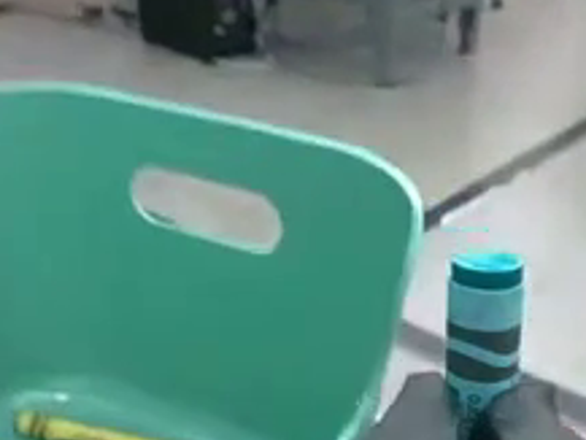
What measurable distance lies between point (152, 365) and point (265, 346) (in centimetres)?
5.5

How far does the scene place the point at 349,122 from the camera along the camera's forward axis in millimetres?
2882

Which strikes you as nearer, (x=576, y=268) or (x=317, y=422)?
(x=317, y=422)

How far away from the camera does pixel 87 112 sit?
1.023 ft

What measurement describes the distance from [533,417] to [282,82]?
3191mm

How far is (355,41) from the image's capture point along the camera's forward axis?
3643 millimetres

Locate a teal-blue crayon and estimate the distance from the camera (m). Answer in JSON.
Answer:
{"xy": [487, 319], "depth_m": 0.097}

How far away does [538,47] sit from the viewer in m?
3.584

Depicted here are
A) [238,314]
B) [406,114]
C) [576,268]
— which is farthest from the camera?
[406,114]

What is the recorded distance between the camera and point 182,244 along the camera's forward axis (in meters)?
0.306

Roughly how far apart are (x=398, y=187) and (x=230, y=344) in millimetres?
100

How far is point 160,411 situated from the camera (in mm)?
327

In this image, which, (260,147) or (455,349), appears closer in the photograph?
(455,349)

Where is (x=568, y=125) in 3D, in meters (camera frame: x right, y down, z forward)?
(0.904, -0.311, 2.823)

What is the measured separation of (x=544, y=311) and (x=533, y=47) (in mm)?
1956

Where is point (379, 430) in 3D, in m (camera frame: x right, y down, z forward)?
(0.009, 0.022, 0.089)

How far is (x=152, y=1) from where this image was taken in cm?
351.1

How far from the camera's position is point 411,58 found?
348.2 centimetres
